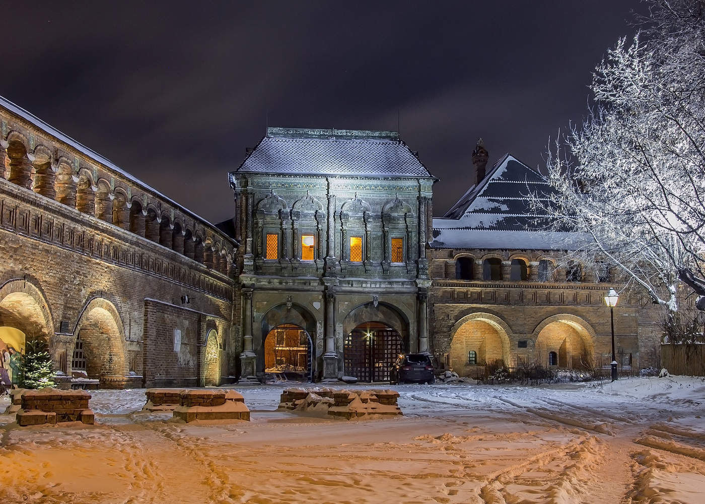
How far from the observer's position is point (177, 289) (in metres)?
26.4

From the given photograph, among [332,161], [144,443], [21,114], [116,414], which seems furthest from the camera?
[332,161]

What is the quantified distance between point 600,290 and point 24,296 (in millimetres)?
28029

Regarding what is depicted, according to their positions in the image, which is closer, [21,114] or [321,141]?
[21,114]

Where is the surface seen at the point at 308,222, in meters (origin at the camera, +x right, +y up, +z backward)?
(-2.05, 1.39, -35.28)

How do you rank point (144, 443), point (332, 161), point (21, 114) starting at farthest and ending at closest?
point (332, 161)
point (21, 114)
point (144, 443)

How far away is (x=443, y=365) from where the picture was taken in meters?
35.4

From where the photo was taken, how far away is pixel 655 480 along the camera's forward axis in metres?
7.08

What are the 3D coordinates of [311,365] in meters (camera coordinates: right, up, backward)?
(-1.89, -5.26, -34.91)

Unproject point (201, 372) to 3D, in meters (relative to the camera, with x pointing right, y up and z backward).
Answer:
(-5.73, -4.57, -28.39)

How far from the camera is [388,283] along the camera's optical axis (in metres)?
35.2

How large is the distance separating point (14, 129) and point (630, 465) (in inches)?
598

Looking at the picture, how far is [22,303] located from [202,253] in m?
12.3

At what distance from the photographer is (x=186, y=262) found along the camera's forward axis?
27.2 m

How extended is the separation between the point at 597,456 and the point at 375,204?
27.4 metres

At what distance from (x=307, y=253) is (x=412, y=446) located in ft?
85.9

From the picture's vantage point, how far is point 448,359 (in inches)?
1401

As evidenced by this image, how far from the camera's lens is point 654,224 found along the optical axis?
20016mm

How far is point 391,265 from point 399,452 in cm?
2667

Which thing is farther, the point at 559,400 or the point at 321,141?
the point at 321,141

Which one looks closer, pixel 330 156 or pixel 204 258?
pixel 204 258

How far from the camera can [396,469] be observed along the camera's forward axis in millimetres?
7688

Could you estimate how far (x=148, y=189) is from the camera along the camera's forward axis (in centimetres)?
2455
